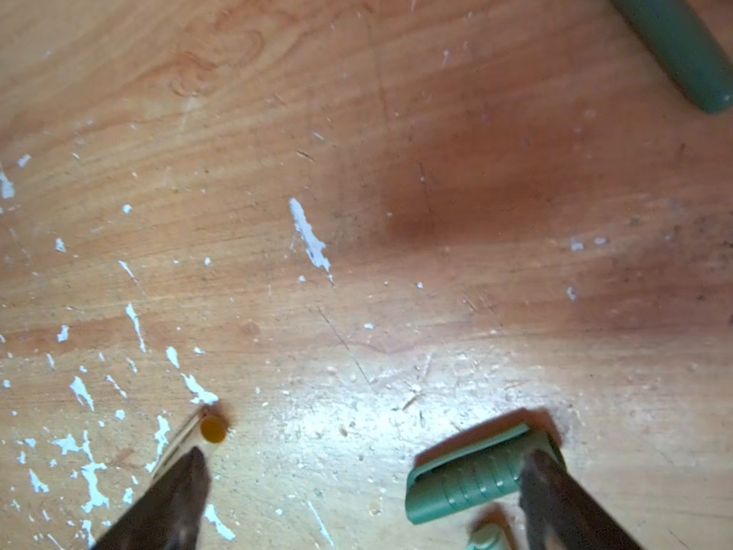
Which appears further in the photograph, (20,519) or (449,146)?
(20,519)

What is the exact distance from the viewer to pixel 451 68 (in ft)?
0.400

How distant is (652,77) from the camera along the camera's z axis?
0.106 meters

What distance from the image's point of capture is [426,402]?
0.491 feet

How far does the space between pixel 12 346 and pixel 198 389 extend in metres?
0.131

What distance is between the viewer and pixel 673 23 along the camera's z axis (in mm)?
95

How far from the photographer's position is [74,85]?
173 mm

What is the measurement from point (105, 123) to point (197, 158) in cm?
5.1

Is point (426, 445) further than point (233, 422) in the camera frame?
No

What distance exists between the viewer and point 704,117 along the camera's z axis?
10.5 centimetres

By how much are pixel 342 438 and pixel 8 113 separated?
21.8 cm

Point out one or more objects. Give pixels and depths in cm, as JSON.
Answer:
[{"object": "olive-tan cap", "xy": [213, 429], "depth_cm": 17.9}]

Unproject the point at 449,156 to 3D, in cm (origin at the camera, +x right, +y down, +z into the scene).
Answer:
(2.7, -3.7, 12.8)

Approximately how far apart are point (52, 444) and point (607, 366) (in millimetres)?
283

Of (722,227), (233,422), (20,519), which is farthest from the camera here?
(20,519)

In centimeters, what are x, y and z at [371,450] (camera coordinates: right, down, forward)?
(0.2, 6.4, 16.2)

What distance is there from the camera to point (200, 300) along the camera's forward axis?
17.5 centimetres

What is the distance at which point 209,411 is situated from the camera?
0.186 meters
